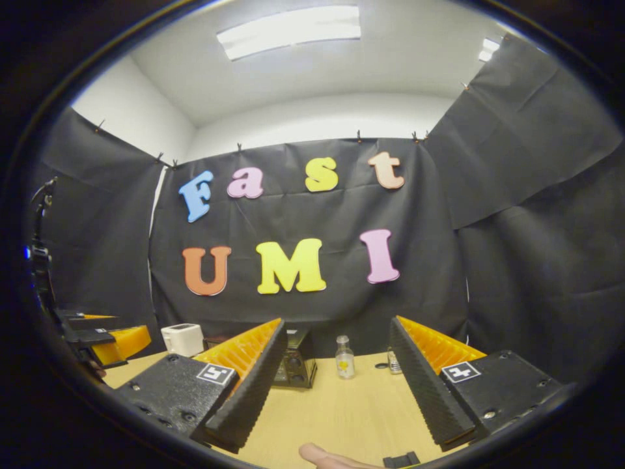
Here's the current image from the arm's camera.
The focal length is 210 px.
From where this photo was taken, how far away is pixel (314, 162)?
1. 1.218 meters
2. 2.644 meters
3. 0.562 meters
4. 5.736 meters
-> 1.
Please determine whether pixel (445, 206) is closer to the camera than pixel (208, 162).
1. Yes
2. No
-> 1.
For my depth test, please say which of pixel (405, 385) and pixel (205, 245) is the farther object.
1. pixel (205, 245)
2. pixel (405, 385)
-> 1.
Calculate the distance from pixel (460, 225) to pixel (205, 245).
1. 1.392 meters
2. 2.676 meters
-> 1.
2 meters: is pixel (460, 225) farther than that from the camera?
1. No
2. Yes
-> 1.
